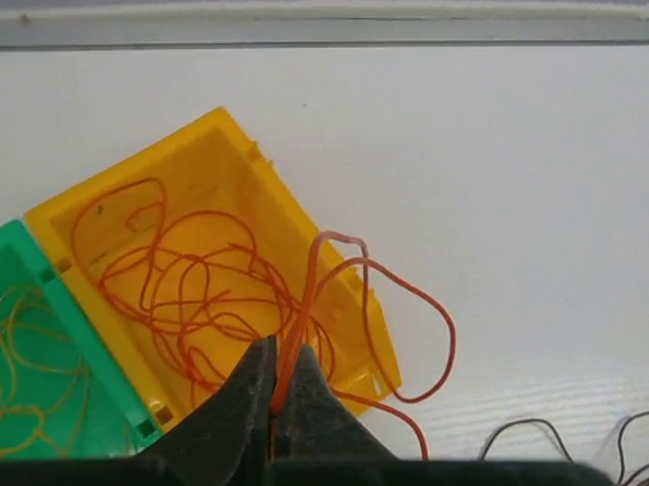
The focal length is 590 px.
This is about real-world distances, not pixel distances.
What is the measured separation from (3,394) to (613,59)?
492 mm

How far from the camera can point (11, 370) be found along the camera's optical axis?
312mm

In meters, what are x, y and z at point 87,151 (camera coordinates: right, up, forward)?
(-0.157, 0.060, 0.387)

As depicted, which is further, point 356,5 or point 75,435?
point 356,5

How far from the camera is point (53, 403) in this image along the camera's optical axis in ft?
1.044

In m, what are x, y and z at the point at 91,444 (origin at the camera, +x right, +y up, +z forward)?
(-0.130, -0.112, 0.314)

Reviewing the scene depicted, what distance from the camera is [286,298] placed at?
35.7cm

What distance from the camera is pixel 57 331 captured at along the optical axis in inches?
12.95

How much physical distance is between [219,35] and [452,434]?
32.8 centimetres

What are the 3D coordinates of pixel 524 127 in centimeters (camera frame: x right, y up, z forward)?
(14.6, 8.4, 44.0)

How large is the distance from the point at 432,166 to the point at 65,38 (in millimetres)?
281

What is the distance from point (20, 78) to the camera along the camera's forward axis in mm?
401

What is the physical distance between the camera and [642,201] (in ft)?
1.410

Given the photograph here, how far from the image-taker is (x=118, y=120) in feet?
1.309

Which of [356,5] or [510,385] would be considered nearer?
[510,385]

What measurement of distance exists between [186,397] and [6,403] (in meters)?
0.098

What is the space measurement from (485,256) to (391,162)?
91mm

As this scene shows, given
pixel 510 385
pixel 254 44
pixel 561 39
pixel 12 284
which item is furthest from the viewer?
pixel 561 39

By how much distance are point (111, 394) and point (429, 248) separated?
0.224 m

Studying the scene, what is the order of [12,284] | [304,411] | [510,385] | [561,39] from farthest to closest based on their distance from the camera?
[561,39]
[510,385]
[12,284]
[304,411]

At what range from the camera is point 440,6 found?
1.557 feet

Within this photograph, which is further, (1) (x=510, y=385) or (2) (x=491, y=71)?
(2) (x=491, y=71)

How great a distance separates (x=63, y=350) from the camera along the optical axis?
328mm
